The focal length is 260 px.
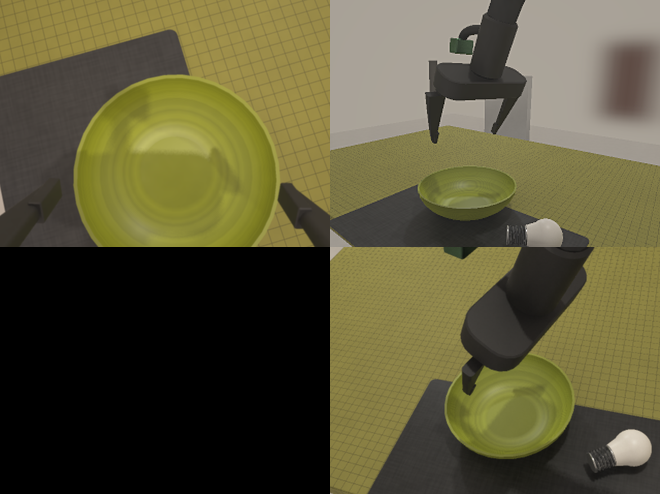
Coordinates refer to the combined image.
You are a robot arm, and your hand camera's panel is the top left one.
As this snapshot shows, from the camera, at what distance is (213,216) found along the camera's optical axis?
0.244 m

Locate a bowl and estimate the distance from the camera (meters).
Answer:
(176, 171), 0.255 meters

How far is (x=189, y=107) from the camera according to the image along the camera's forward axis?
0.826ft

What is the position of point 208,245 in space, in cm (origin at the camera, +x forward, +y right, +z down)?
(23.0, 3.9, 10.9)

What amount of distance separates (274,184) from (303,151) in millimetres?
71

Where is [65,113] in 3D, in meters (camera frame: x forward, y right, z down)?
(0.269, -0.103, -0.010)

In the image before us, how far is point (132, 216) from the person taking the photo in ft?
0.803

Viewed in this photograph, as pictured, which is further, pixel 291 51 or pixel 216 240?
pixel 291 51

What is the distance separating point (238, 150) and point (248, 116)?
0.038 m

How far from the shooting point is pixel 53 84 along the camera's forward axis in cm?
27.3

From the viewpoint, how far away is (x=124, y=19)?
11.10 inches

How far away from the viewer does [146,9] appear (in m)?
0.283

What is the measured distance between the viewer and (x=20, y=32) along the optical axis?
0.929ft

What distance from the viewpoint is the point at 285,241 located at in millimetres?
251

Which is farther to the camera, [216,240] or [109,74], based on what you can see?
[109,74]

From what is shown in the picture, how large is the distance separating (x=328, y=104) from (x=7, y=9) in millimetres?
360

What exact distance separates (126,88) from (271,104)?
5.91 inches
